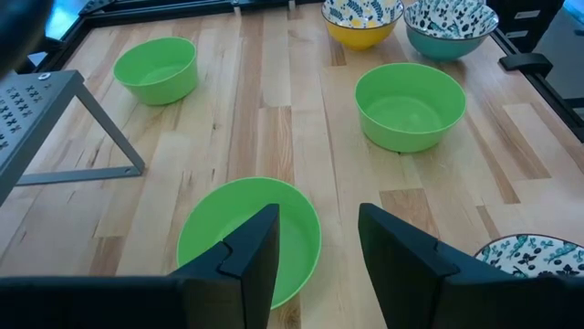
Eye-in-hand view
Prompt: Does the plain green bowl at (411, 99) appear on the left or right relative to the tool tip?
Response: Right

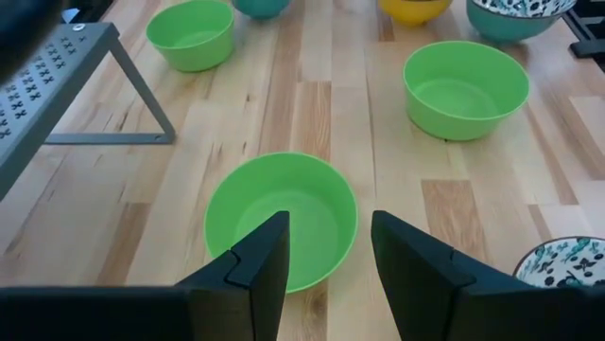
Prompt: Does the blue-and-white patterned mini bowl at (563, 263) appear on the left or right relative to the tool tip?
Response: Right

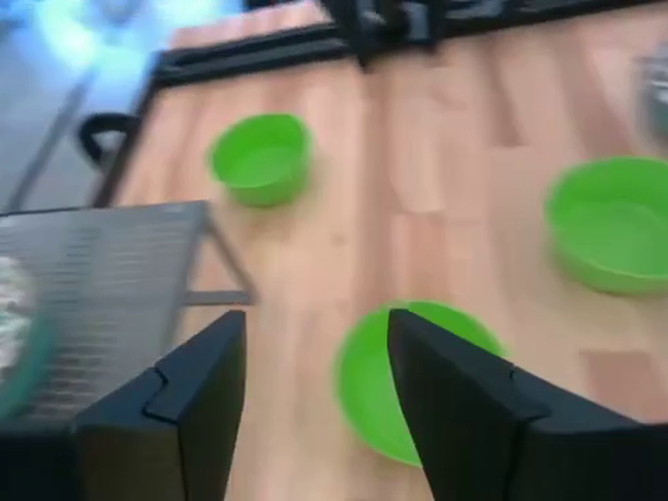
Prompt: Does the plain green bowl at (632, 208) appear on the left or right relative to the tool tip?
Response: Right

